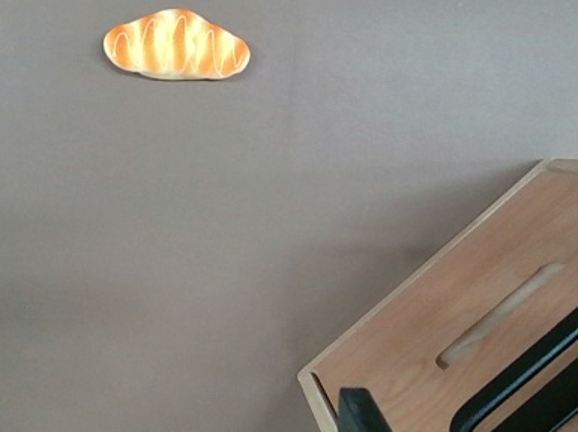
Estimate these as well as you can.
Q1. Teleop check — nudging the hand 20 inches forward, would it still be short of the small orange toy bread roll at (170, 42)?
A1. no

Q2. gripper axis vs the small orange toy bread roll at (170, 42): inside 2 inches?
A2. no

